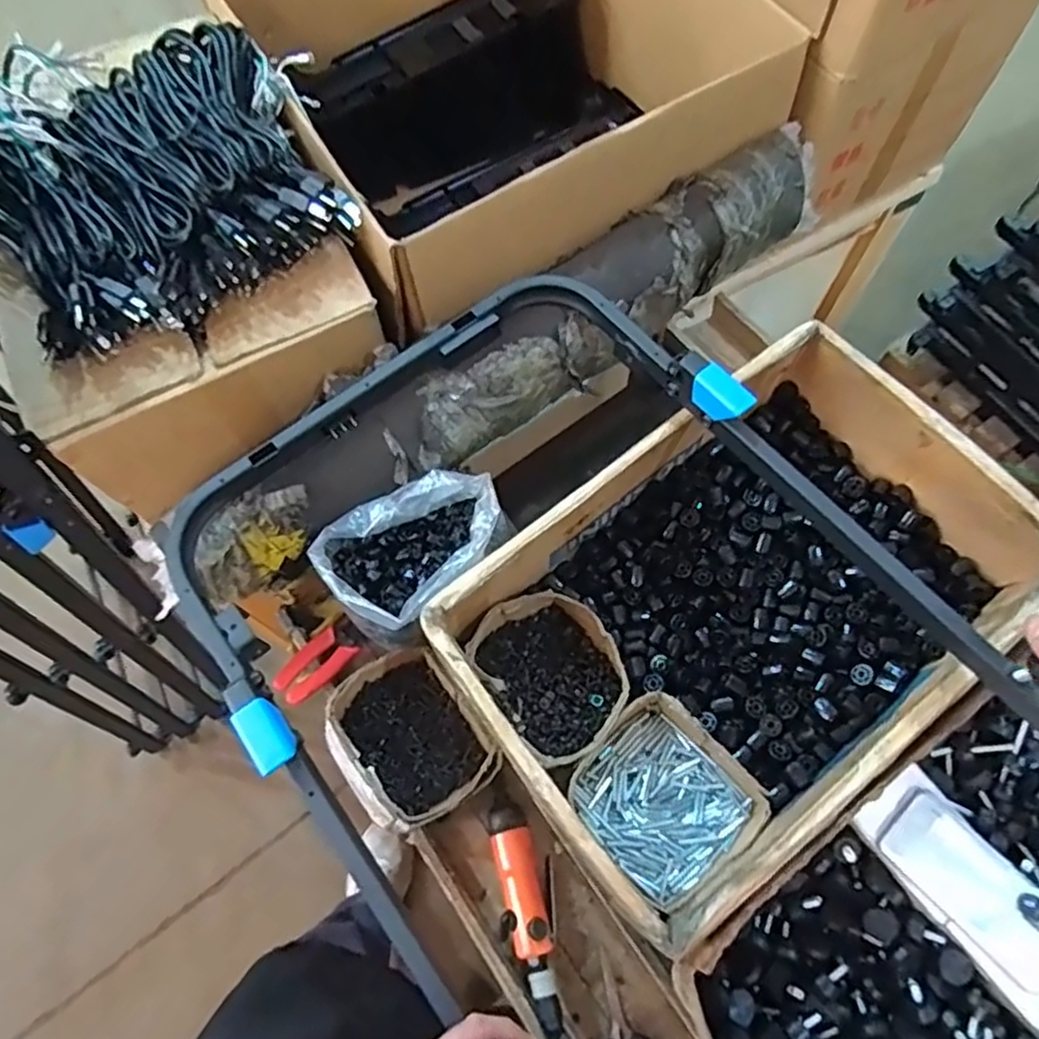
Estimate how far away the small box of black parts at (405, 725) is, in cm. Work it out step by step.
Edge pixels: (357, 669), (452, 811)
Physical span ≈ 17.9 cm
Span in pixels = sqrt((452 - 357)^2 + (811 - 669)^2) = 171 px
Focal length ≈ 690 px
Distance = focal length * physical span / span in pixels = 690 * 17.9 / 171 = 72.2 cm
